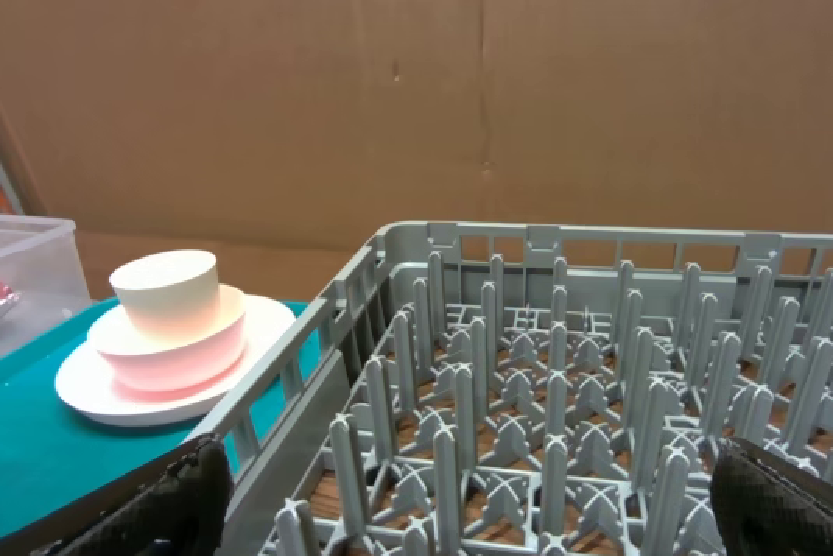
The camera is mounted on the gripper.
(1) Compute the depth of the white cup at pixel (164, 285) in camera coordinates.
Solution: 38.3 cm
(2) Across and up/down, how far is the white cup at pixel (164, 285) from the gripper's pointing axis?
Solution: Left 23.5 cm, then down 9.3 cm
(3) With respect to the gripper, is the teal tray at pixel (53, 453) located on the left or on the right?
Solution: Left
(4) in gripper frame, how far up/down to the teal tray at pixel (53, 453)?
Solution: Down 19.0 cm
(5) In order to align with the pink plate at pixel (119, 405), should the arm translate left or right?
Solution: Left
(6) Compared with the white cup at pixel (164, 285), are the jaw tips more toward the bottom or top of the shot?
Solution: Bottom
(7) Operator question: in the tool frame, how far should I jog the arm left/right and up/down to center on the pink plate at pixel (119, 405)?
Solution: Left 26.1 cm, then down 16.8 cm
